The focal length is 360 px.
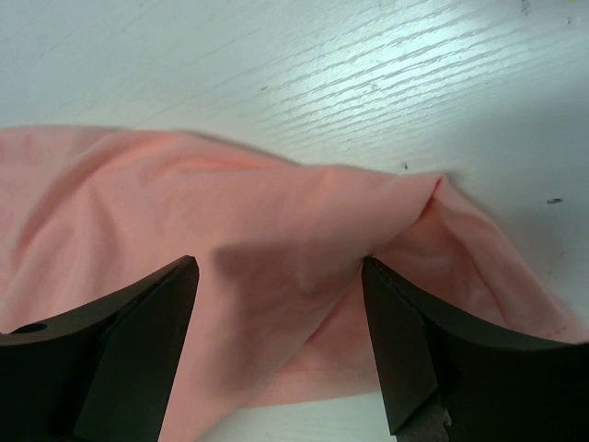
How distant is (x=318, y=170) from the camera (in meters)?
0.15

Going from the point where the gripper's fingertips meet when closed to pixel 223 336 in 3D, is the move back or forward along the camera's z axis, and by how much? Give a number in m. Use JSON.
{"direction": "forward", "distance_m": 0.034}

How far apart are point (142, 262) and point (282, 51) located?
0.13 m

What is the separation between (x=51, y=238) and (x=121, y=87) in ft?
0.35

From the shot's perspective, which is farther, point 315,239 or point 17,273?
point 17,273

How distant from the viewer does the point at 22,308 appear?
9.83 inches

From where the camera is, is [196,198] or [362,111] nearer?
[362,111]

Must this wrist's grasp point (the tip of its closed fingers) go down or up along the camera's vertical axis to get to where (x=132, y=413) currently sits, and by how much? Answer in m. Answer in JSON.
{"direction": "down", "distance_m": 0.032}

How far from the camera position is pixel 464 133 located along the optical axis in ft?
0.42

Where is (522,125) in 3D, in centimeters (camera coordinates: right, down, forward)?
(7.6, -3.4, 12.0)

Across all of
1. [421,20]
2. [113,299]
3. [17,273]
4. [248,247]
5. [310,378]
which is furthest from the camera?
[17,273]

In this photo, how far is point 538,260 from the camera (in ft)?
0.42

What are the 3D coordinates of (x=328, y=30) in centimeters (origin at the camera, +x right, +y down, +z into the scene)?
(1.3, -7.5, 13.7)

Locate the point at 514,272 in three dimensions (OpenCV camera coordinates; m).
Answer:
(0.078, 0.016, 0.126)

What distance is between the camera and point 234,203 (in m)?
0.16

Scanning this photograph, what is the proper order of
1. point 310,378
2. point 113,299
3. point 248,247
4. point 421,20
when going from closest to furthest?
point 113,299
point 421,20
point 248,247
point 310,378

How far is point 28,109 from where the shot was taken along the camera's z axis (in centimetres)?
22.2

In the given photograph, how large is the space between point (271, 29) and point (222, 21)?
2.4 centimetres

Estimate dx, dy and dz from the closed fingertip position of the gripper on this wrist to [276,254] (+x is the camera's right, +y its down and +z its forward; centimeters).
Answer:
(-0.2, -0.4, 0.8)

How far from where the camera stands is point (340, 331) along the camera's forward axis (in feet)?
0.55

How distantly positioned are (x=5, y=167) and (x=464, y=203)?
0.29m

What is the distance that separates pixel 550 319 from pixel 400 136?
8.5 cm

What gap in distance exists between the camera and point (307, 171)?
150mm

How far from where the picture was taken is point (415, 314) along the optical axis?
8.9 cm

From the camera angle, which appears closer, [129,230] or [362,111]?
[362,111]

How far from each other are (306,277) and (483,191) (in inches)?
3.04

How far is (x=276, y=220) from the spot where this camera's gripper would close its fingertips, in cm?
2.0
